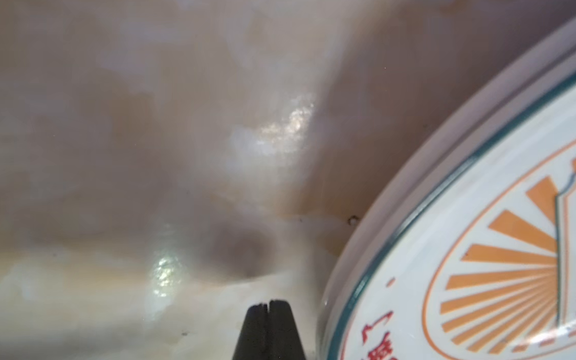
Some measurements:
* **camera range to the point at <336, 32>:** 68 millimeters
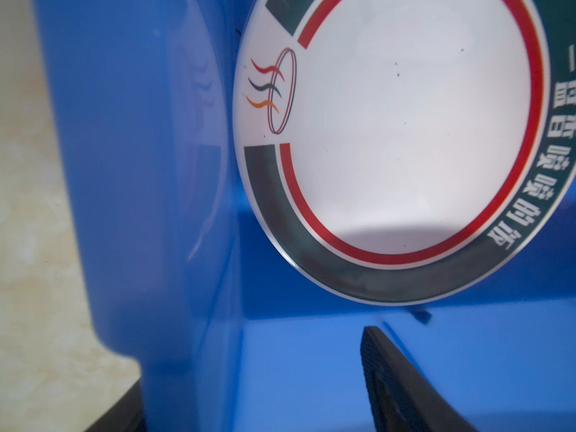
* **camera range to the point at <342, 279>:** 131 millimeters
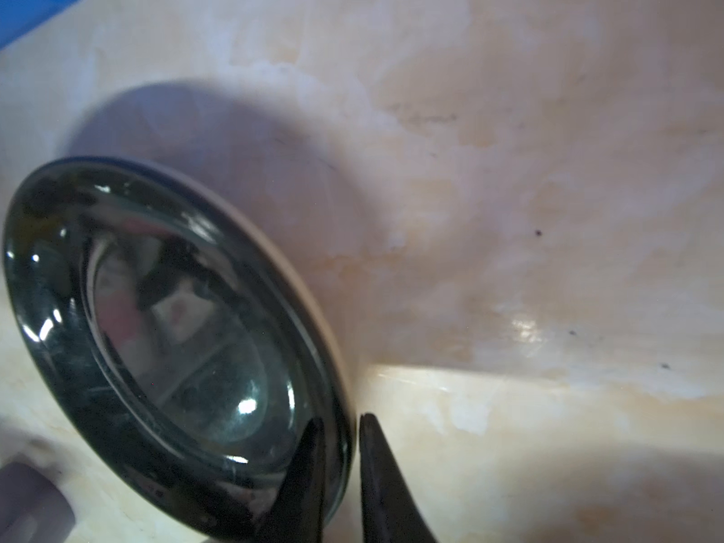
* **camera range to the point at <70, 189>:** 95 millimeters
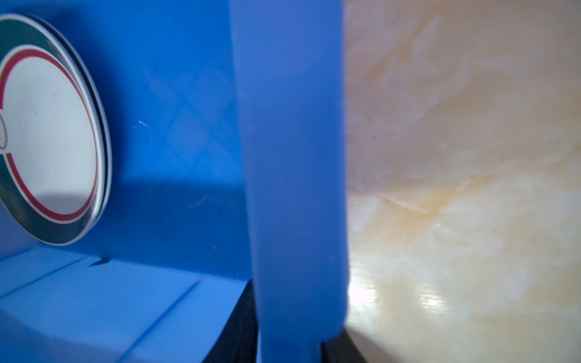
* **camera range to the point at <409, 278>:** 126 millimeters
